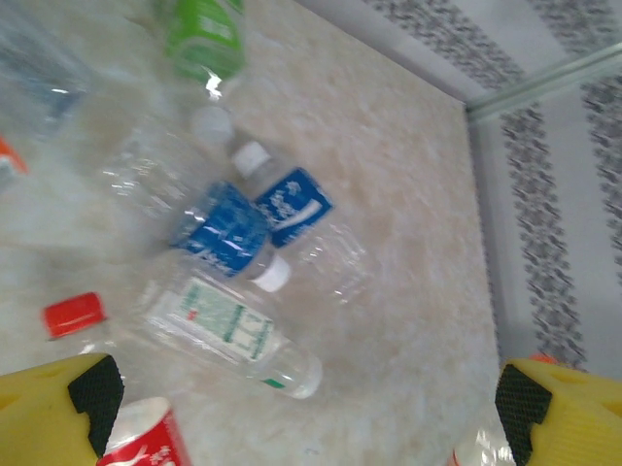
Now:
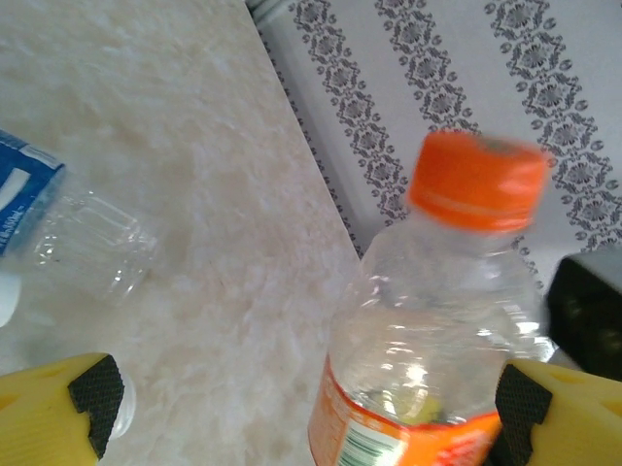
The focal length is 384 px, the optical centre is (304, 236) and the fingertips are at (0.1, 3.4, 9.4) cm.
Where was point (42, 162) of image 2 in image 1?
[325, 199]
